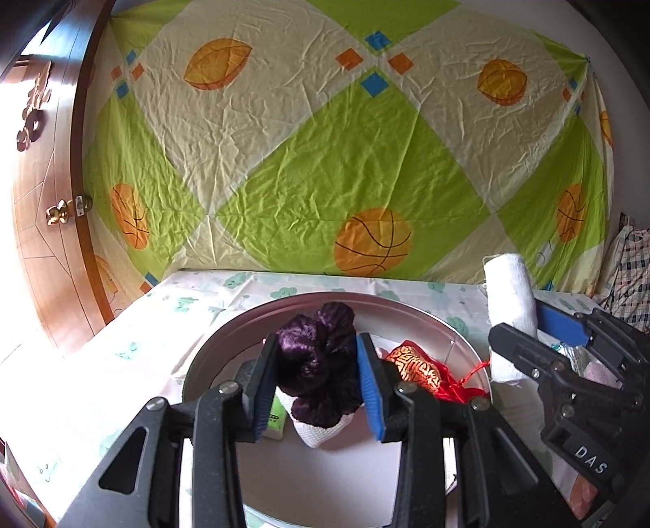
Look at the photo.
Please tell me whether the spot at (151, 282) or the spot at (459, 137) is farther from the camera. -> spot at (151, 282)
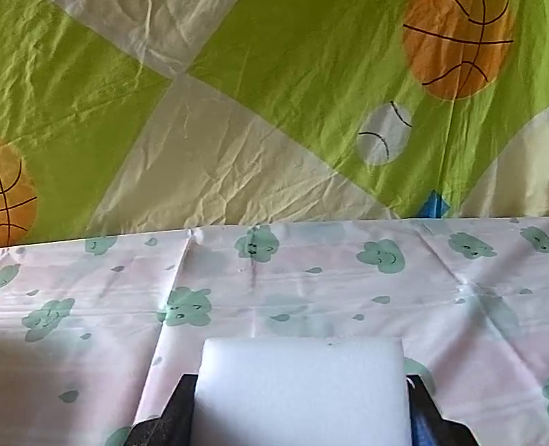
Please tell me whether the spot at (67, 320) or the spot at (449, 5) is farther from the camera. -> spot at (449, 5)
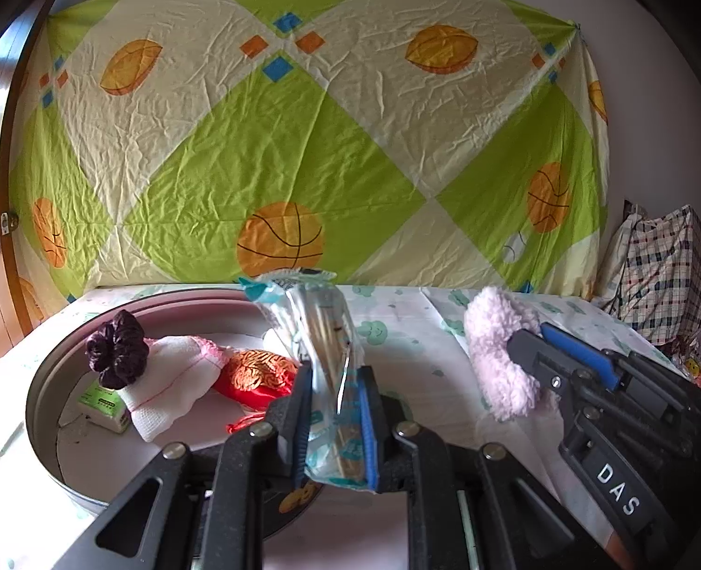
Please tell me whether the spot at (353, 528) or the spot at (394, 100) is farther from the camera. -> spot at (394, 100)
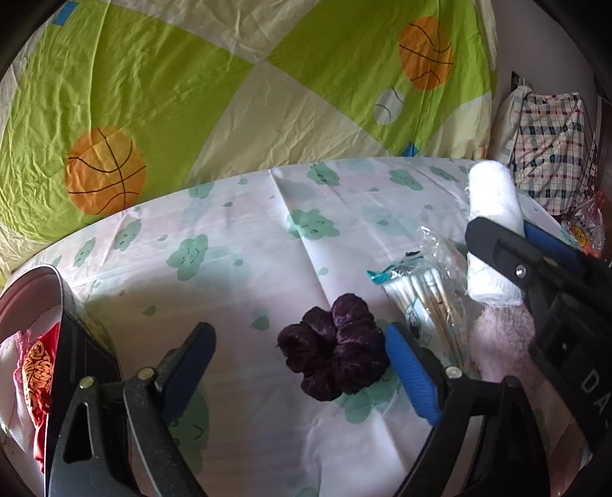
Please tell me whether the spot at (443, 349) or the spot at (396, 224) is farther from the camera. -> spot at (396, 224)
